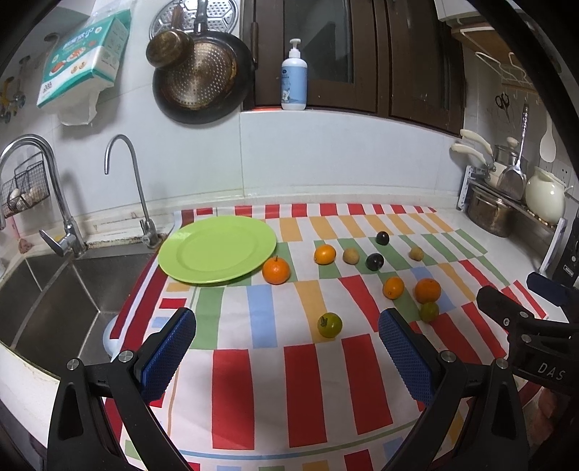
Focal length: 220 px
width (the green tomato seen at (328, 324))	2.8 cm
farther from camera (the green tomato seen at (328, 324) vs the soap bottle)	the soap bottle
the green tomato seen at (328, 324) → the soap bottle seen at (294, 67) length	50.4 cm
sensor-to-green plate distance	39.5 cm
